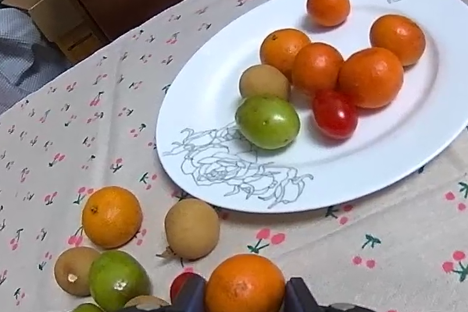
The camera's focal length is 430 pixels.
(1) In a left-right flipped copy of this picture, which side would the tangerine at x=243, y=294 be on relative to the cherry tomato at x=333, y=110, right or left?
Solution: right
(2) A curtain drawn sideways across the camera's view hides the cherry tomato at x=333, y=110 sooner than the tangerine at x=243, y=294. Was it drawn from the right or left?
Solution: right
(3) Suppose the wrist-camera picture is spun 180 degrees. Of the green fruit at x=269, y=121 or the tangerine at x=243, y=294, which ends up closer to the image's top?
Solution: the tangerine
